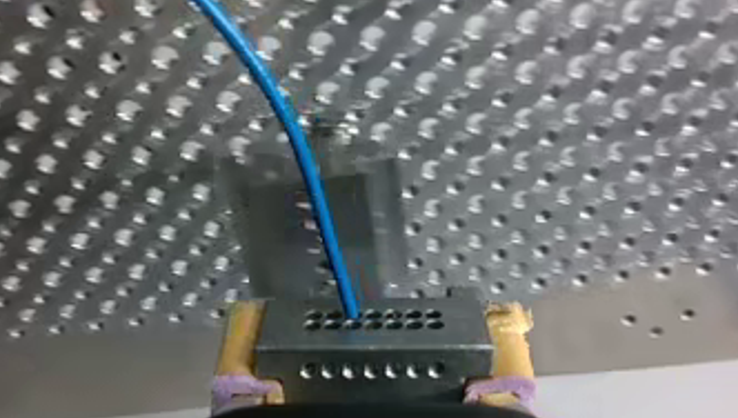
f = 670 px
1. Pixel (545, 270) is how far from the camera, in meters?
Approximately 0.322 meters.
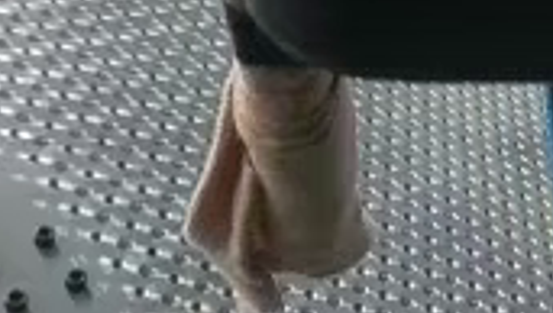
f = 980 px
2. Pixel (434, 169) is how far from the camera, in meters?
Approximately 0.647 meters.
